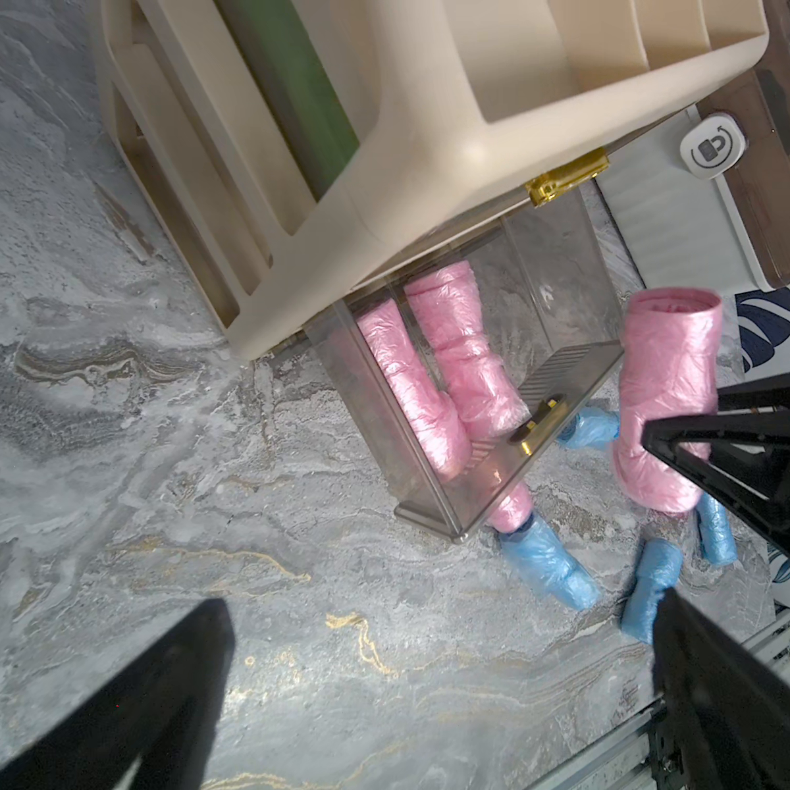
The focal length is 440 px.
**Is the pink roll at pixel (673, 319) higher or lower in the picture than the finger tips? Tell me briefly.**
The pink roll at pixel (673, 319) is higher in the picture.

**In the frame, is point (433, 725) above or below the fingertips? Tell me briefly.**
Point (433, 725) appears below the fingertips in the frame.

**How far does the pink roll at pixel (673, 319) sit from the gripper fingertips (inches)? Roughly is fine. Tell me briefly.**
I estimate 8 inches.

